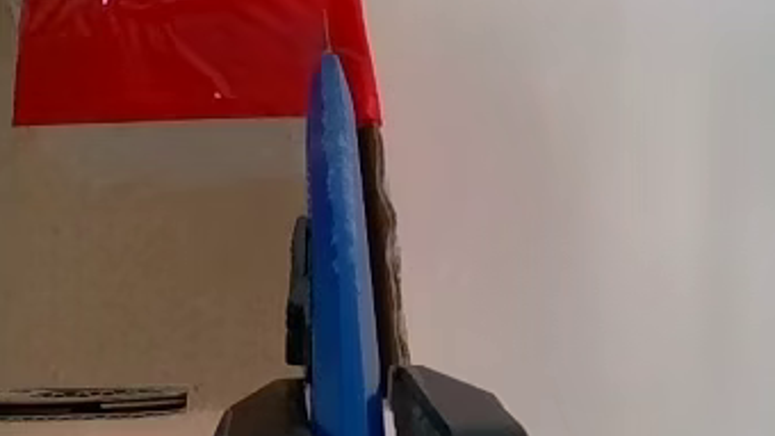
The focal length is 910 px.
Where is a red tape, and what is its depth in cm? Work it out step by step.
Position in the image: (190, 10)
Endpoints: (22, 10), (360, 7)
Size in the image = √((360 − 22)² + (10 − 7)²) = 338 px
Real size ≈ 5.9 cm
Depth = focal length × real size ÷ size in the image = 910 × 5.9 ÷ 338 = 15.9 cm
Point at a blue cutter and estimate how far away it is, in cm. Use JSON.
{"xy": [345, 307], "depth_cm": 8.9}
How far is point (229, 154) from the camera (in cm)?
14.8
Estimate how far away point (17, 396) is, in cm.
14.0
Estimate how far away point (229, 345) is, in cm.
14.0
